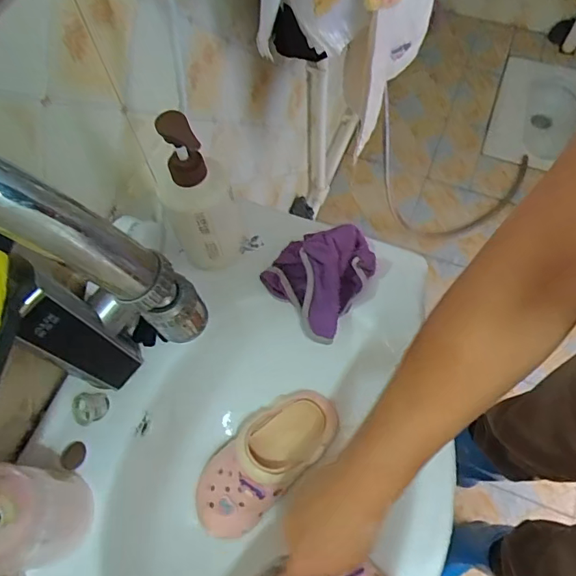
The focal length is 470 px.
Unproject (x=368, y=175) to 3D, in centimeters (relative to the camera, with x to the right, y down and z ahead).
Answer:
(26.3, -36.4, 153.1)

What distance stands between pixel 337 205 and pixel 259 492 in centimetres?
108.5

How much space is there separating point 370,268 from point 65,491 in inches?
15.19

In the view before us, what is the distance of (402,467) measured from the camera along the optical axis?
34.8 centimetres

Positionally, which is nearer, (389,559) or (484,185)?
(389,559)

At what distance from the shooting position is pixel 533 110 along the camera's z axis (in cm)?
183.6

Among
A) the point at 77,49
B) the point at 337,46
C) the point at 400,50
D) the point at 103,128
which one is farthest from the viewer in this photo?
the point at 400,50

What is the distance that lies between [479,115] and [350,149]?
58.4cm

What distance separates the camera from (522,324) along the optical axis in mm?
312

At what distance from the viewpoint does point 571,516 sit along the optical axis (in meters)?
1.107

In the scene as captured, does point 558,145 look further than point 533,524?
Yes

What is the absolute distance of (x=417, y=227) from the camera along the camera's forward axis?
57.83 inches

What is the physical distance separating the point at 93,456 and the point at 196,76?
0.454 m

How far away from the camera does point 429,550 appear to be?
430 millimetres

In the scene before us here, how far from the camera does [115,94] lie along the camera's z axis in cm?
46.4

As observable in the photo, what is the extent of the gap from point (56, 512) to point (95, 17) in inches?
17.20

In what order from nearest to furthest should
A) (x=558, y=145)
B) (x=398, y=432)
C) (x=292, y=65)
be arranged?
(x=398, y=432), (x=292, y=65), (x=558, y=145)

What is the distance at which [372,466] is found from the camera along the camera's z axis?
1.162 feet

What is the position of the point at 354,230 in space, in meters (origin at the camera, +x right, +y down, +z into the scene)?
(0.082, -0.070, 0.576)

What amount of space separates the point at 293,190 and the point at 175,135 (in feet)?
2.691

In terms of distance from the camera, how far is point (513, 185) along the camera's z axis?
157.0cm

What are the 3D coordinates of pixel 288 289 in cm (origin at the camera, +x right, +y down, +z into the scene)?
(0.1, 0.2, 54.4)

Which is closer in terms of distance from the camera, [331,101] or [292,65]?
[292,65]
